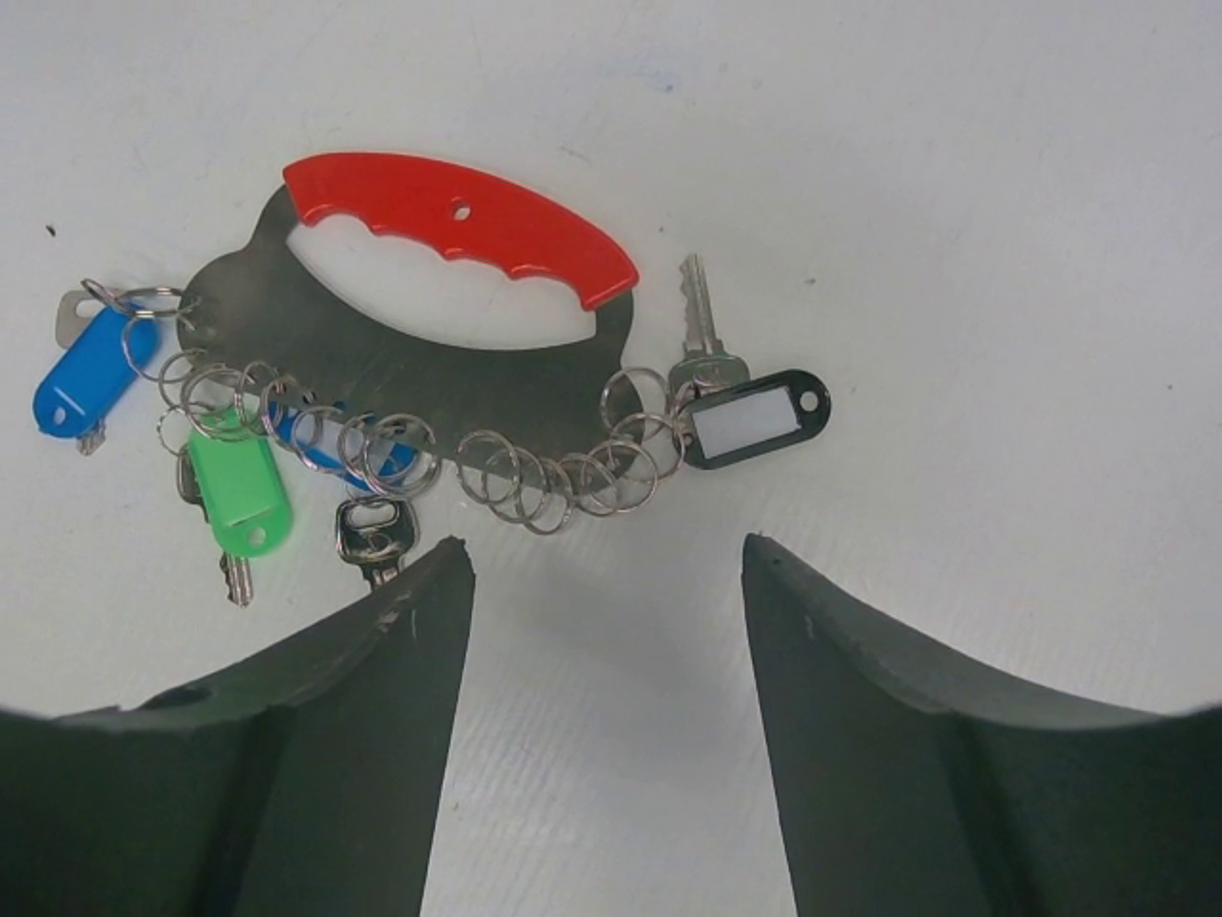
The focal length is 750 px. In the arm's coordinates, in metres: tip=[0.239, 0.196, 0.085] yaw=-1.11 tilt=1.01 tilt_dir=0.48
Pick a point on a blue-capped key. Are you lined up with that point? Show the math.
Blue-capped key: pixel (388, 457)
Spot straight below the gripper: (620, 559)
Offset right in the picture: about -0.070 m
Offset up in the picture: about 0.032 m
Picture right, in the arm's axes = (cos(yaw), sin(yaw)) = (cos(-1.11), sin(-1.11)) = (0.445, -0.896)
Picture up, in the arm's axes = (-sin(yaw), cos(yaw)) = (0.896, 0.445)
Move = offset right * picture right + offset up * picture up = -0.070 * (0.445, -0.896) + 0.032 * (0.896, 0.445) = (-0.002, 0.077) m
New position = tip + move = (0.239, 0.196) + (-0.002, 0.077) = (0.237, 0.273) m
Distance to move = sqrt((-0.002)^2 + 0.077^2) = 0.077 m
Lined up (within 0.02 m)? 0.077 >= 0.02, so no
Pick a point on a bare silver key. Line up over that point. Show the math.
Bare silver key: pixel (707, 363)
Spot straight below the gripper: (620, 559)
Offset right in the picture: about 0.027 m
Offset up in the picture: about 0.059 m
Picture right, in the arm's axes = (cos(yaw), sin(yaw)) = (cos(-1.11), sin(-1.11)) = (0.445, -0.896)
Picture up, in the arm's axes = (-sin(yaw), cos(yaw)) = (0.896, 0.445)
Move = offset right * picture right + offset up * picture up = 0.027 * (0.445, -0.896) + 0.059 * (0.896, 0.445) = (0.065, 0.002) m
New position = tip + move = (0.239, 0.196) + (0.065, 0.002) = (0.304, 0.198) m
Distance to move = sqrt(0.065^2 + 0.002^2) = 0.065 m
Already lined up (within 0.02 m)? 0.065 >= 0.02, so no
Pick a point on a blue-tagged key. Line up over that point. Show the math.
Blue-tagged key: pixel (90, 377)
Spot straight below the gripper: (620, 559)
Offset right in the picture: about -0.163 m
Offset up in the picture: about 0.058 m
Picture right, in the arm's axes = (cos(yaw), sin(yaw)) = (cos(-1.11), sin(-1.11)) = (0.445, -0.896)
Picture up, in the arm's axes = (-sin(yaw), cos(yaw)) = (0.896, 0.445)
Move = offset right * picture right + offset up * picture up = -0.163 * (0.445, -0.896) + 0.058 * (0.896, 0.445) = (-0.021, 0.172) m
New position = tip + move = (0.239, 0.196) + (-0.021, 0.172) = (0.218, 0.368) m
Distance to move = sqrt((-0.021)^2 + 0.172^2) = 0.173 m
Already lined up (within 0.02 m)? 0.173 >= 0.02, so no
